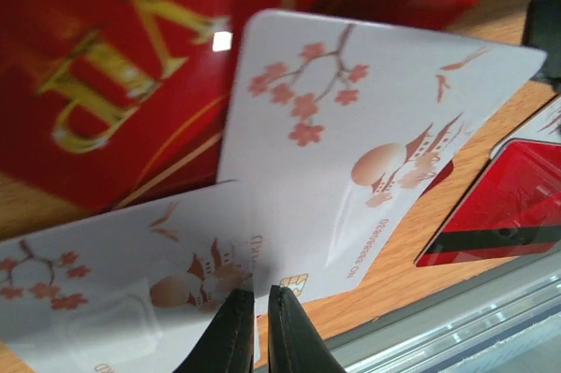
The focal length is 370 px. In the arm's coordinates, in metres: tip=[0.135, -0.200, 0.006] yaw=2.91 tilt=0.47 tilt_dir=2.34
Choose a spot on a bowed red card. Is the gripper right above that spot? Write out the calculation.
Bowed red card: at (95, 78)
Going straight down, the gripper lands at: (257, 298)
Gap right in the picture ≈ -0.022 m
Gap up in the picture ≈ 0.067 m
Picture right, in the arm's axes = (cos(yaw), sin(yaw)) = (cos(2.91), sin(2.91)) = (-0.973, 0.230)
Picture up, in the arm's axes = (-sin(yaw), cos(yaw)) = (-0.230, -0.973)
Move = gap right × picture right + gap up × picture up = -0.022 × (-0.973, 0.230) + 0.067 × (-0.230, -0.973) = (0.006, -0.070) m
Goal = tip + move = (0.135, -0.200) + (0.006, -0.070) = (0.141, -0.270) m
Length of the move = √(0.006² + (-0.070)²) = 0.070 m
Lined up (within 0.02 m)? 0.070 ≥ 0.02, so no
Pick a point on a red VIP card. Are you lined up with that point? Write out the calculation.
Red VIP card: at (508, 216)
Going straight down, the gripper lands at: (257, 298)
Gap right in the picture ≈ 0.096 m
Gap up in the picture ≈ -0.006 m (measured parallel to the ground, though from here the point appears above the landing spot)
Picture right, in the arm's axes = (cos(yaw), sin(yaw)) = (cos(2.91), sin(2.91)) = (-0.973, 0.230)
Picture up, in the arm's axes = (-sin(yaw), cos(yaw)) = (-0.230, -0.973)
Move = gap right × picture right + gap up × picture up = 0.096 × (-0.973, 0.230) + (-0.006) × (-0.230, -0.973) = (-0.092, 0.028) m
Goal = tip + move = (0.135, -0.200) + (-0.092, 0.028) = (0.043, -0.172) m
Length of the move = √((-0.092)² + 0.028²) = 0.096 m
Lined up (within 0.02 m)? 0.096 ≥ 0.02, so no
